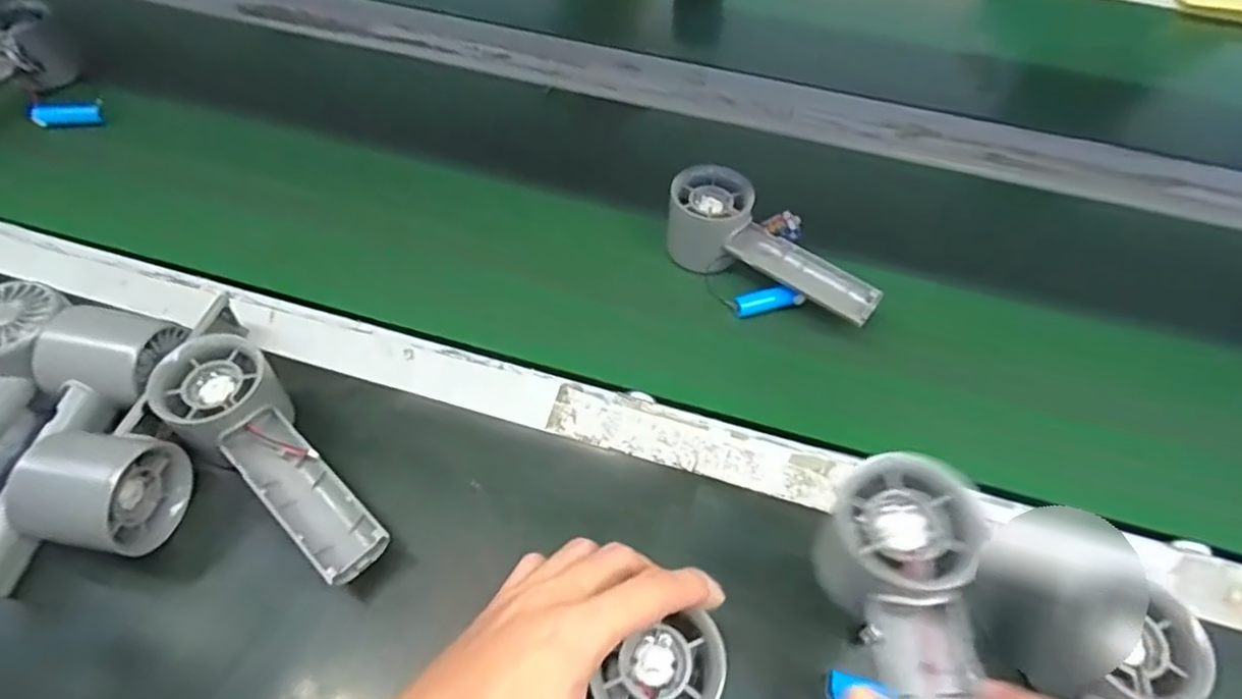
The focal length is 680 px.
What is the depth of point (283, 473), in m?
0.340
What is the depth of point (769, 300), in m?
0.474
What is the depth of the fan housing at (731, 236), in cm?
47.4
